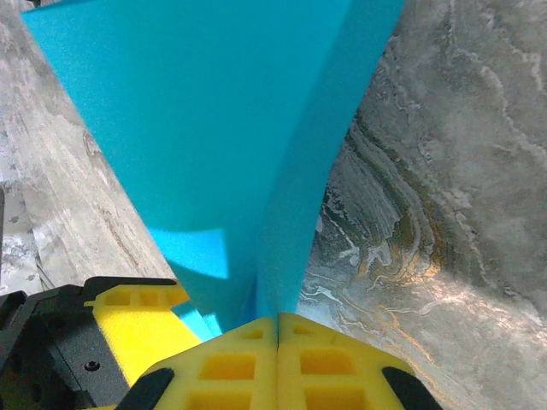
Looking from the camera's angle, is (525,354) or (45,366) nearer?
(525,354)

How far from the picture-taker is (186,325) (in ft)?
0.457

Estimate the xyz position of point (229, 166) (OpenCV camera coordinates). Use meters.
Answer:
(-0.014, -0.012, 0.101)

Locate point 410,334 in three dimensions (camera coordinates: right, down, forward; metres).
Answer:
(0.047, 0.044, 0.113)

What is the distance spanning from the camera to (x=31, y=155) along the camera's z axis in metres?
0.413

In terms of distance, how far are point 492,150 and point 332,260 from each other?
0.217 feet

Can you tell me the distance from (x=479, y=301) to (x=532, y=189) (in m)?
0.035

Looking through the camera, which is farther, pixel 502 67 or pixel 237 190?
pixel 237 190

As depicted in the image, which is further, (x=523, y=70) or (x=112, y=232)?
(x=112, y=232)

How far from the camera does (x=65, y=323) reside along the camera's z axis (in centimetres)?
12.8

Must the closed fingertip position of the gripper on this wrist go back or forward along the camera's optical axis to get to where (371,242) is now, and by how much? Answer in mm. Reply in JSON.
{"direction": "forward", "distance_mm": 21}

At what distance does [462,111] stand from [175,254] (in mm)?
94

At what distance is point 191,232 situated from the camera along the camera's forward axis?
10.6 centimetres

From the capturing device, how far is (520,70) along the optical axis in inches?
2.97

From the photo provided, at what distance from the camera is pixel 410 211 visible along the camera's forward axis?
0.102 metres

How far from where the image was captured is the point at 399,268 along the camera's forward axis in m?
0.110

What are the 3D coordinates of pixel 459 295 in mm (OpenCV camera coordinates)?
(55, 27, 99)

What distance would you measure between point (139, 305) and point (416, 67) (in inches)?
5.26

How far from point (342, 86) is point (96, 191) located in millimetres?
257

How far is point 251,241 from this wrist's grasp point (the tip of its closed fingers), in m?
0.029

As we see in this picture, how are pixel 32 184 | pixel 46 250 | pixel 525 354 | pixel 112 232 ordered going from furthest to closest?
1. pixel 46 250
2. pixel 32 184
3. pixel 112 232
4. pixel 525 354

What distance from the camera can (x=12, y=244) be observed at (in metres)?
0.555

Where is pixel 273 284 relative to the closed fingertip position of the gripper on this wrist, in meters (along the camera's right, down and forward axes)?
(-0.002, -0.009, 0.020)

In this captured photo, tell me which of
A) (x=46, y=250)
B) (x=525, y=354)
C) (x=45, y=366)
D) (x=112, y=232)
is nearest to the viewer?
(x=525, y=354)

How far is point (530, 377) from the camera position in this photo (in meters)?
0.091

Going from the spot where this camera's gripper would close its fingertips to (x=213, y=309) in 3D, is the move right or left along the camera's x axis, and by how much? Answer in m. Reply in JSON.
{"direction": "left", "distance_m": 0.022}

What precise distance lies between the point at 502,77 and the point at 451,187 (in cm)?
2.9
